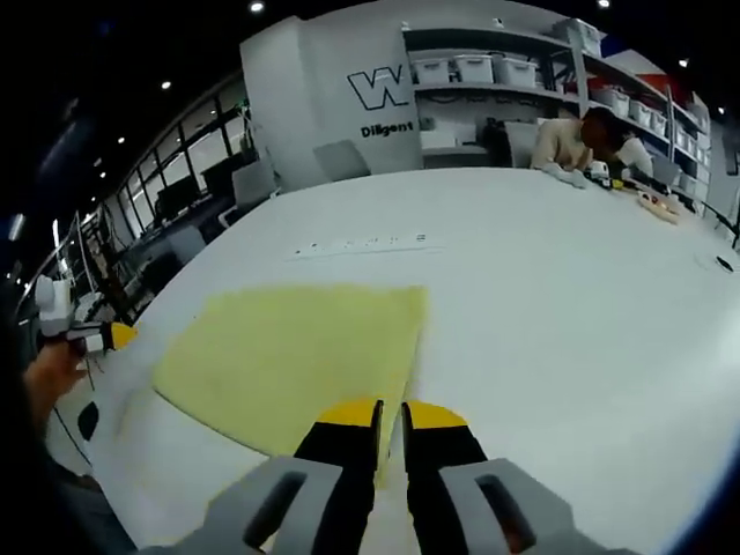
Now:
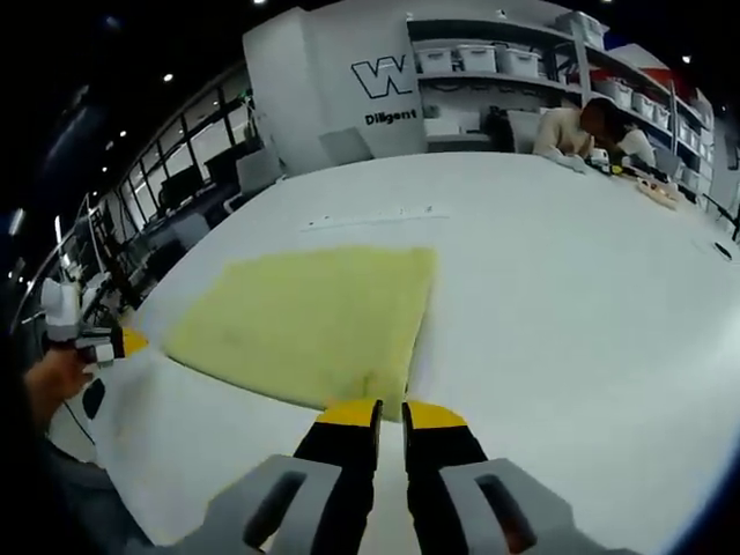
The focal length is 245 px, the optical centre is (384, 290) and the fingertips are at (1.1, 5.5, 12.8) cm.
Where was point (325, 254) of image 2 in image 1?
[311, 293]
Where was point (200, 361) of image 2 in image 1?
[185, 400]
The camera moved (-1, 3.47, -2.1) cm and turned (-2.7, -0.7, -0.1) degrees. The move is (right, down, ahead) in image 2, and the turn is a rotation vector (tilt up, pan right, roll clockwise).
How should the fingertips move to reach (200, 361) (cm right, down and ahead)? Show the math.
Match in image 1: (185, 400)
Lens distortion: too large to triangulate
Depth by eye ≈ 22.4 cm
Right of the camera ≈ -22.2 cm
Down from the camera ≈ 8.6 cm
Offset = (right, down, depth) - fingertips = (-22.2, 8.6, 22.4) - (1.1, 5.5, 12.8) = (-23.3, 3.1, 9.6) cm
Would closing now pinch that exact spot? no
